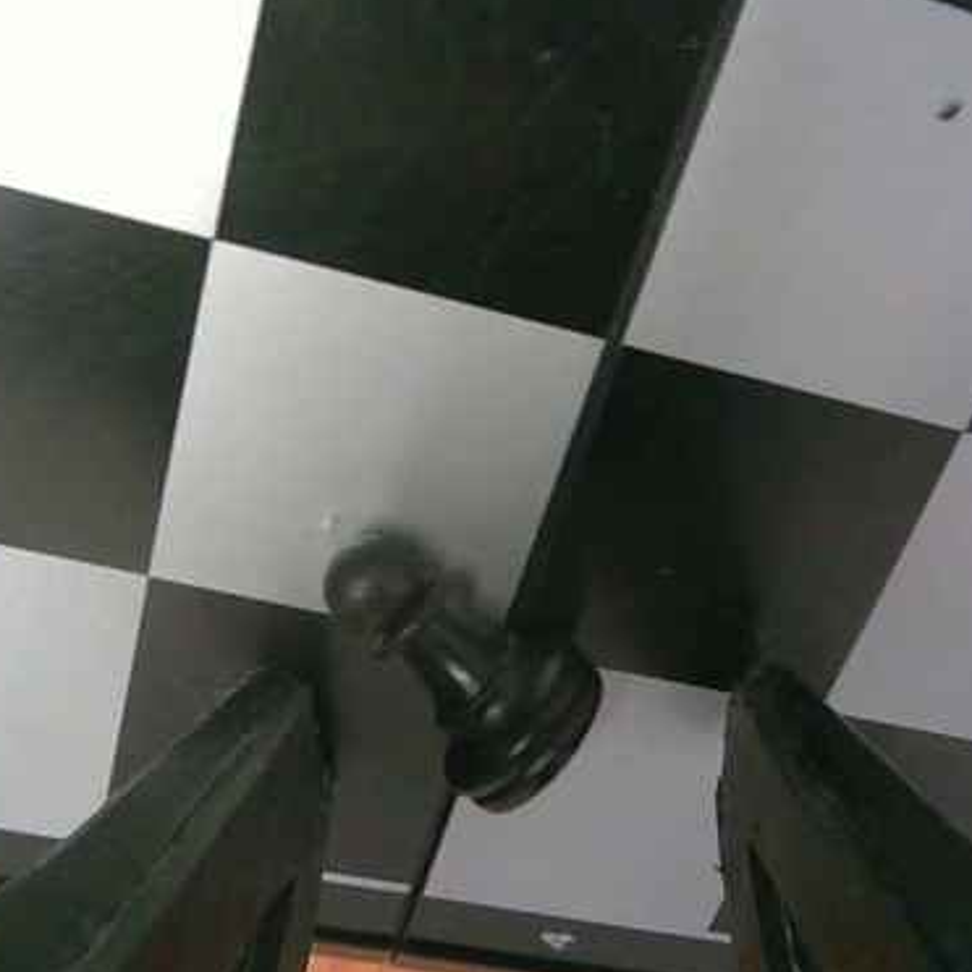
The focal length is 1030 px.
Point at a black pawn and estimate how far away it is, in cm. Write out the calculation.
Position in the image: (470, 677)
Endpoints: (389, 535), (555, 774)
Size in the image = sqrt((555 - 389)**2 + (774 - 535)**2) = 291 px
Real size ~ 2.4 cm
Distance = focal length * real size / size in the image = 1030 * 2.4 / 291 = 8.5 cm
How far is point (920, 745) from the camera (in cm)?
10.2
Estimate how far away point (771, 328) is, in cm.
8.3
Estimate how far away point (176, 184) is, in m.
0.076
